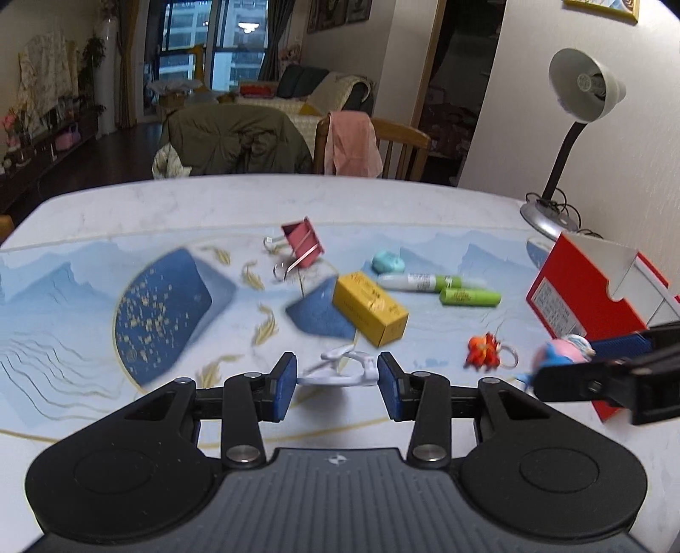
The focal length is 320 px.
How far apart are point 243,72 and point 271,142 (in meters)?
3.86

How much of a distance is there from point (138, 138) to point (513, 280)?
4.20 metres

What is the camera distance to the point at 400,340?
299mm

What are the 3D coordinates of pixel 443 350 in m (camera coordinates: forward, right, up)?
(0.296, 0.104, -0.065)

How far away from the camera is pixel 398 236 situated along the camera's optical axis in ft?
1.49

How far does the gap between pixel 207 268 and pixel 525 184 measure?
103.2 centimetres

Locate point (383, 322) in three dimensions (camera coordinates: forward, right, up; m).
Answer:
(0.271, 0.040, -0.033)

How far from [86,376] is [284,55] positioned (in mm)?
4863

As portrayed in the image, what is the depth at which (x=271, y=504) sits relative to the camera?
4.5cm

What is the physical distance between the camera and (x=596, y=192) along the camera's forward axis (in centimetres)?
65.4

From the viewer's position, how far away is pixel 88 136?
8.786 ft

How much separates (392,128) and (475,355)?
1.06 m

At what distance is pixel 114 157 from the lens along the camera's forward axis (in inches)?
100.21

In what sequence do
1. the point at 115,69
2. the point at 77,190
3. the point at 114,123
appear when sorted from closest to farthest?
the point at 77,190 → the point at 115,69 → the point at 114,123

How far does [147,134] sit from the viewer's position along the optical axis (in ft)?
10.53

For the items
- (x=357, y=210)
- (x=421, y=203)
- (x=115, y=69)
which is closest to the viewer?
(x=357, y=210)

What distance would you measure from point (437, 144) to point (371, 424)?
360.4 cm

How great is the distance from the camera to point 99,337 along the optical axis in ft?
0.78

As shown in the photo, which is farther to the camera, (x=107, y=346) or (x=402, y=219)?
(x=402, y=219)

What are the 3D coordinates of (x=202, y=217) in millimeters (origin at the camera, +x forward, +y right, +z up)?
(417, -190, 94)

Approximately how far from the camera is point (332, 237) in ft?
1.39
